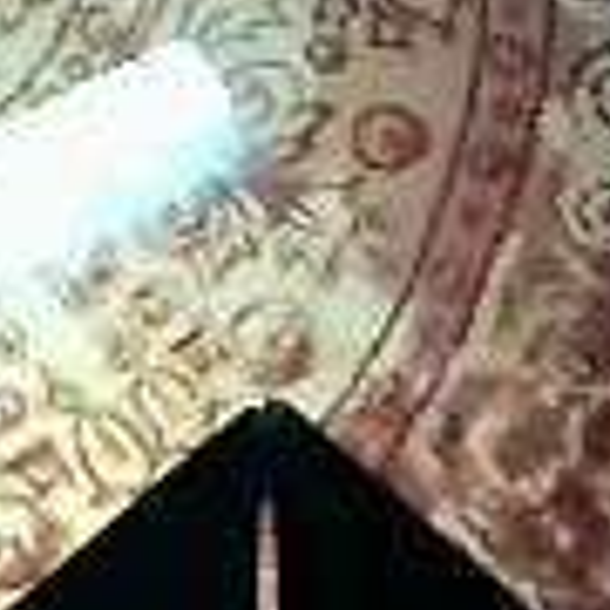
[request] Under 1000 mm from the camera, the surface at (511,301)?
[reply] yes
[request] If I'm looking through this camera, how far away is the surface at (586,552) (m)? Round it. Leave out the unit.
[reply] 0.59
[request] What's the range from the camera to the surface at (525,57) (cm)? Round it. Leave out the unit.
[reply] 66
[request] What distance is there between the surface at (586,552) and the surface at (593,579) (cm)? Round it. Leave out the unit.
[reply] 1
